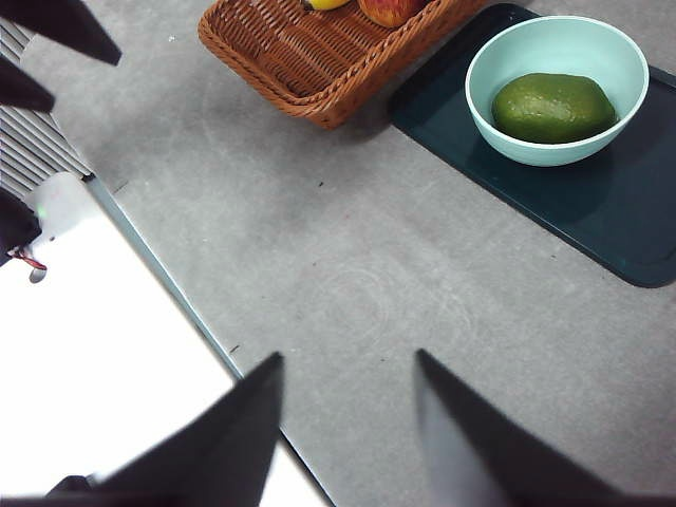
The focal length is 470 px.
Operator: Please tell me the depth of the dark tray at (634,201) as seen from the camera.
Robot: 342mm.
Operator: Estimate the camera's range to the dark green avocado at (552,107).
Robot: 335mm.
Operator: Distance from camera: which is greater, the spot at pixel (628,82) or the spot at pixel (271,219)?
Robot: The spot at pixel (271,219).
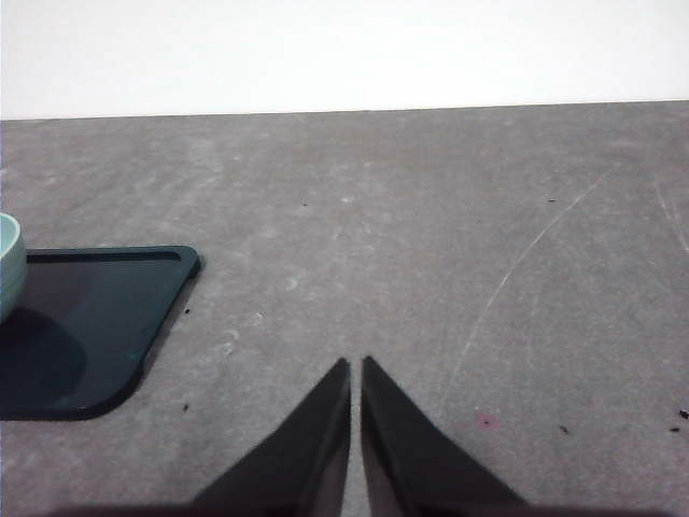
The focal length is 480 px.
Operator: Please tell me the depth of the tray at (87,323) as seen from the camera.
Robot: 319mm.
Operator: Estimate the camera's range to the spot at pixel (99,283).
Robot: 356mm.
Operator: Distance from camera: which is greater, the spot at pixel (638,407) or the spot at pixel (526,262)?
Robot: The spot at pixel (526,262).
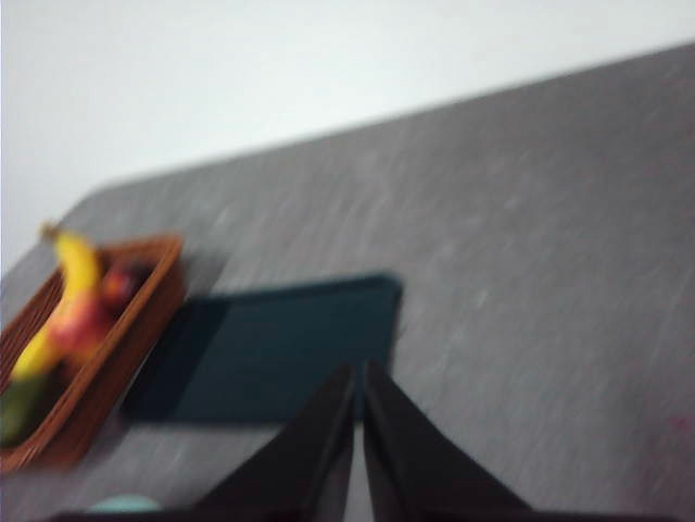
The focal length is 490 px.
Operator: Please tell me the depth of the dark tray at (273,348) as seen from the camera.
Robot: 463mm.
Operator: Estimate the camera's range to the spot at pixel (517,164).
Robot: 541mm.
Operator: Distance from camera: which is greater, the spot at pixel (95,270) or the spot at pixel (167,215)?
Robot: The spot at pixel (167,215).
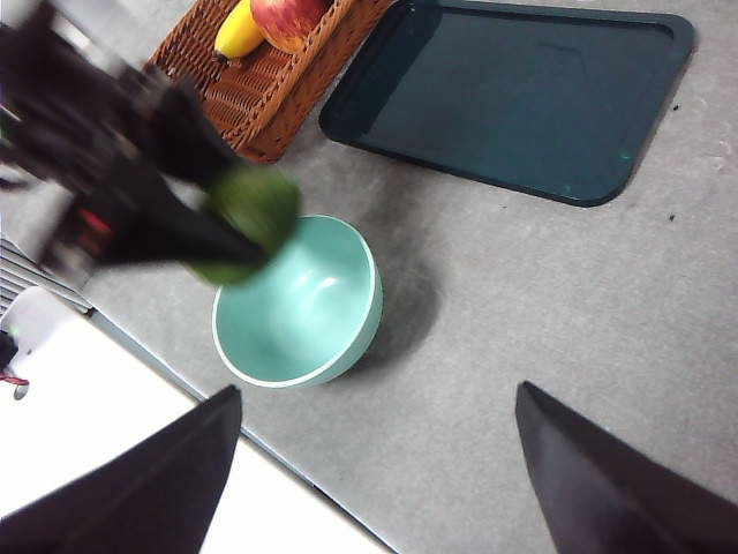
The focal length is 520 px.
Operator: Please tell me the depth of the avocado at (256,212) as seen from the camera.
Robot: 261mm.
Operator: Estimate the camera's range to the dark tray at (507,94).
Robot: 403mm.
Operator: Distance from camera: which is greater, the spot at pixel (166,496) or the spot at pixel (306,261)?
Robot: The spot at pixel (306,261).
